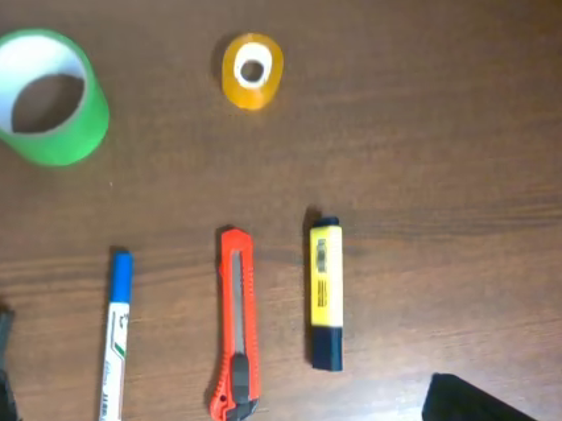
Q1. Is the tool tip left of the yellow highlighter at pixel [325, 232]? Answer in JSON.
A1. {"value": true}

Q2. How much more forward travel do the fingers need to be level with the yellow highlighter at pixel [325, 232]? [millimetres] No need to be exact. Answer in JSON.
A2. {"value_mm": 231}

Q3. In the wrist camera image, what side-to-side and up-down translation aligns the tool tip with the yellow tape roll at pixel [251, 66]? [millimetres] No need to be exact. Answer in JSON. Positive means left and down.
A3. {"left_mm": -22, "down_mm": -51}

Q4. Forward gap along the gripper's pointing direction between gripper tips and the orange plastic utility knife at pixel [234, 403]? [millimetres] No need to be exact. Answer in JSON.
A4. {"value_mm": 166}

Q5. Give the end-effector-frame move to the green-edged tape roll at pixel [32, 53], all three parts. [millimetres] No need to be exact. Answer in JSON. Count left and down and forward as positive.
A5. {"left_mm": 152, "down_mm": -63, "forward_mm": 290}

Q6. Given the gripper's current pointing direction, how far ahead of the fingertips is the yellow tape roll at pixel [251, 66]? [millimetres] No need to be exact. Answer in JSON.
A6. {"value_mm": 329}

